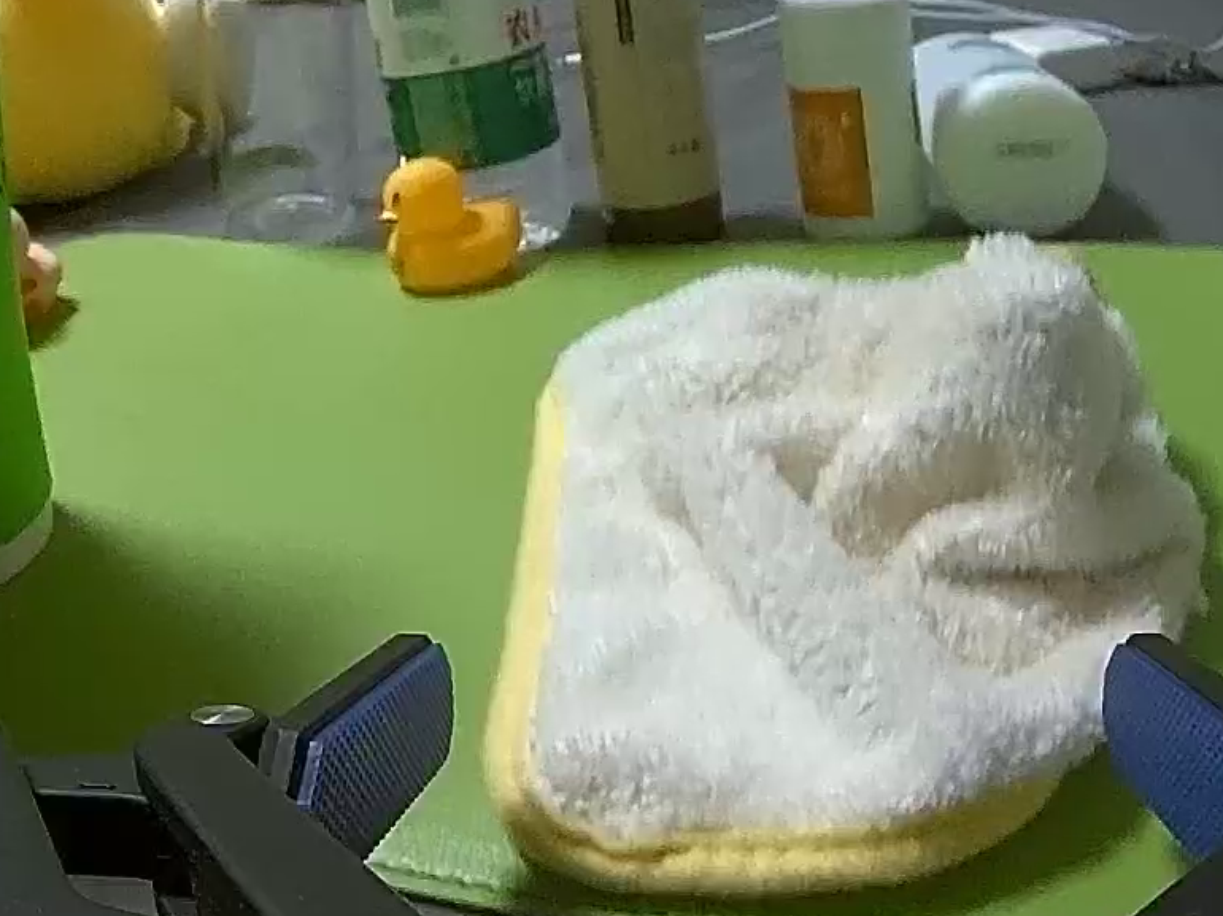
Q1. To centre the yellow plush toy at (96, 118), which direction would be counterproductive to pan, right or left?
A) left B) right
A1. B

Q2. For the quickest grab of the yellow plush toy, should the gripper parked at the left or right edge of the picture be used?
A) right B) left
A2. B

